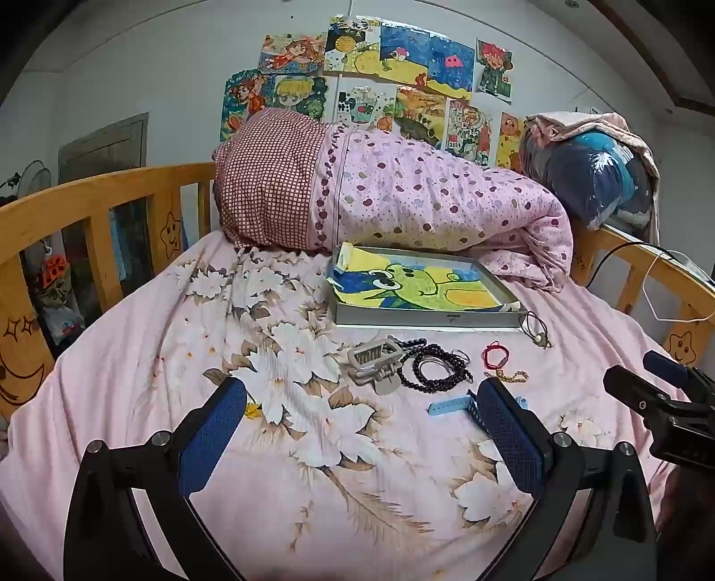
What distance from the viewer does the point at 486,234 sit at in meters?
0.57

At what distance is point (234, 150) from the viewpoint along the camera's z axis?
1.852 feet

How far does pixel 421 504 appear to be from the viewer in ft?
0.55

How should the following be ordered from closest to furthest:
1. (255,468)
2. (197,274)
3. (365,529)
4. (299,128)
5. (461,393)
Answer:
(365,529) < (255,468) < (461,393) < (197,274) < (299,128)

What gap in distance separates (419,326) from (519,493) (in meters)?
0.28

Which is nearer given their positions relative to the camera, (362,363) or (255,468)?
(255,468)

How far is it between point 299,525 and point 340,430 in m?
0.10

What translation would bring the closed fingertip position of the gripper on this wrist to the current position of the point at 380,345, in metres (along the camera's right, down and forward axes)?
(0.026, 0.017, 0.189)

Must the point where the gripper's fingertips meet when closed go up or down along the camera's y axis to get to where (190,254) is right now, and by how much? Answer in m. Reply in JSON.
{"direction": "up", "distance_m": 0.125}

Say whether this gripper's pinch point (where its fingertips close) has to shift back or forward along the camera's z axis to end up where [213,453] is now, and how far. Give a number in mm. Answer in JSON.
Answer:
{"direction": "back", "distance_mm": 57}

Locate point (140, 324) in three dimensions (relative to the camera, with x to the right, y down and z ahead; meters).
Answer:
(-0.279, 0.030, 0.267)

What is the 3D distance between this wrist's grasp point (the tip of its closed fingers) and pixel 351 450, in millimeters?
126

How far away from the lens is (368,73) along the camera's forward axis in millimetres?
940

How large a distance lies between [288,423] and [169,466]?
0.635 feet

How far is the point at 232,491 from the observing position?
0.16m

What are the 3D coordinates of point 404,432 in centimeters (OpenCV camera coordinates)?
(4.4, 12.5, 23.8)

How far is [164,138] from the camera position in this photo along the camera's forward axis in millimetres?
937

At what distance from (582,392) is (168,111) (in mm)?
1774

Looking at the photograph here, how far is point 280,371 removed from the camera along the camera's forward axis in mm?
295

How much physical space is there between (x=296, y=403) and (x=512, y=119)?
1647 mm

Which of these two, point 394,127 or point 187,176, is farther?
point 394,127

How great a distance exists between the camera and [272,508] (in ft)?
0.50

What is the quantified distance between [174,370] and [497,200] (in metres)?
0.66

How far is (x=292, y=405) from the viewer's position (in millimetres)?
254

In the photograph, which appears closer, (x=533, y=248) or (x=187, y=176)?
(x=187, y=176)

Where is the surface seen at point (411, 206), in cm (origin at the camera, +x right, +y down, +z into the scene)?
(11.0, -19.8, 54.4)

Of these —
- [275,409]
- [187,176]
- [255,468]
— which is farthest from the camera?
[187,176]
